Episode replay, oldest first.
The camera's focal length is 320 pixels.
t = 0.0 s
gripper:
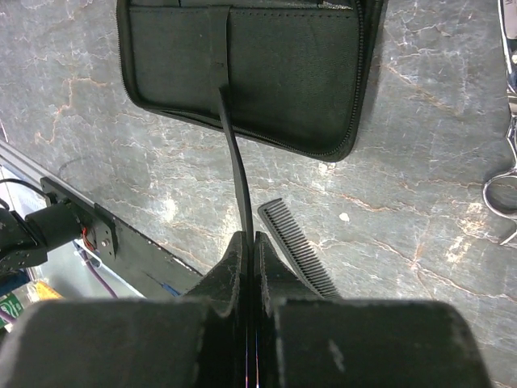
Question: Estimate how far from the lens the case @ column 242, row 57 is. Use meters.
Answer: 0.220 m.

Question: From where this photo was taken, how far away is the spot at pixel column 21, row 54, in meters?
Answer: 0.424 m.

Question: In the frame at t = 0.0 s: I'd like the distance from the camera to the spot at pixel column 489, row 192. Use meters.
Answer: 0.173 m.

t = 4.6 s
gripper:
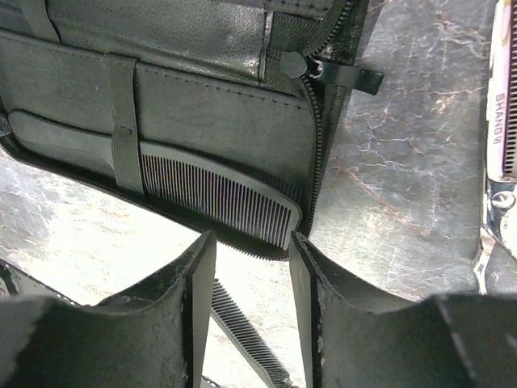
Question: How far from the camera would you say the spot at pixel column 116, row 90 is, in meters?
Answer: 0.163 m.

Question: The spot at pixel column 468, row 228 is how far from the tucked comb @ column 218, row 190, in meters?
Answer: 0.117 m.

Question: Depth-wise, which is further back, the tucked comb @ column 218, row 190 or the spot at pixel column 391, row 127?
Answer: The tucked comb @ column 218, row 190.

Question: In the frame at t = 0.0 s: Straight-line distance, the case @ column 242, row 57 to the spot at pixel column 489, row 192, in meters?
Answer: 0.174 m.

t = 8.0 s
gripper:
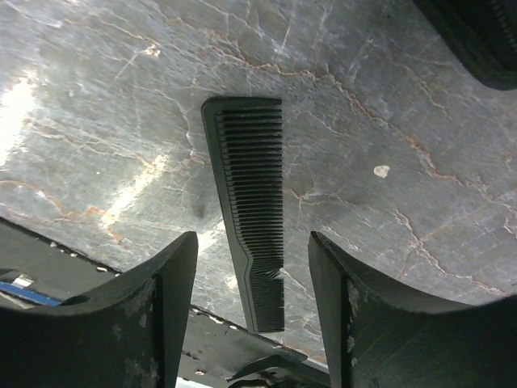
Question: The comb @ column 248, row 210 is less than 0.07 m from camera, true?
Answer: No.

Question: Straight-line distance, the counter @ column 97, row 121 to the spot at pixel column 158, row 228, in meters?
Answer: 0.062 m.

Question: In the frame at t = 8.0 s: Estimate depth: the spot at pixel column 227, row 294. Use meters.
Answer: 0.202 m.

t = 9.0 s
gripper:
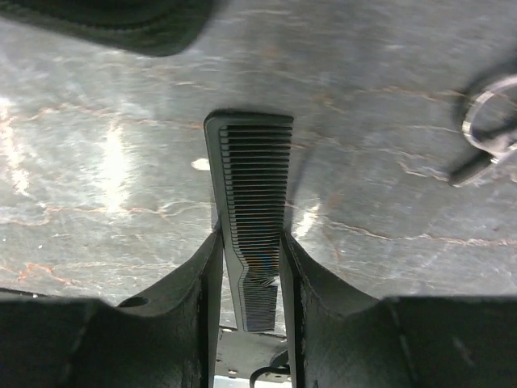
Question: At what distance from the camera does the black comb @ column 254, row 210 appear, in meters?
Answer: 0.132 m.

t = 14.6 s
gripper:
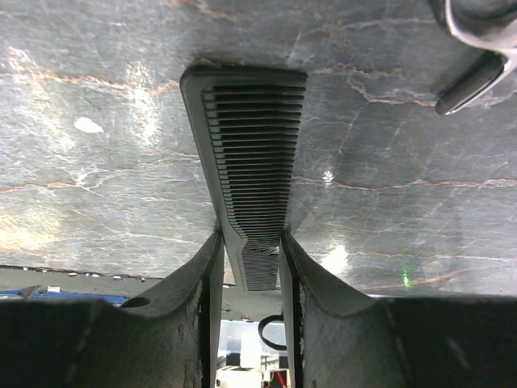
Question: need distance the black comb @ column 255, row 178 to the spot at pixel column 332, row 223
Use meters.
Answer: 0.049 m.

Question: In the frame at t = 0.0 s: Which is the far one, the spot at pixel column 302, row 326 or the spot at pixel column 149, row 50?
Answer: The spot at pixel column 149, row 50.

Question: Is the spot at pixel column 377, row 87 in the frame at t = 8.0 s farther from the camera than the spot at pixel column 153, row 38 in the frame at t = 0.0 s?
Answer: No.

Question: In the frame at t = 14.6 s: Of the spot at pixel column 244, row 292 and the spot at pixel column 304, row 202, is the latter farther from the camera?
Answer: No.

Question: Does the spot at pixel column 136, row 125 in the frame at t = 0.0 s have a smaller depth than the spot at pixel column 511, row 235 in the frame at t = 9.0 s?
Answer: No.

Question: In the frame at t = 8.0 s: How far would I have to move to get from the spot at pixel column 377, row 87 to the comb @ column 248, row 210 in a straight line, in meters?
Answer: 0.075 m.

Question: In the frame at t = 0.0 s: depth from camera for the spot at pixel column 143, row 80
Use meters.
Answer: 0.289 m.

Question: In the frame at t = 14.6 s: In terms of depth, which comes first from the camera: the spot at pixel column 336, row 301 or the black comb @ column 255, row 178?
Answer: The spot at pixel column 336, row 301.

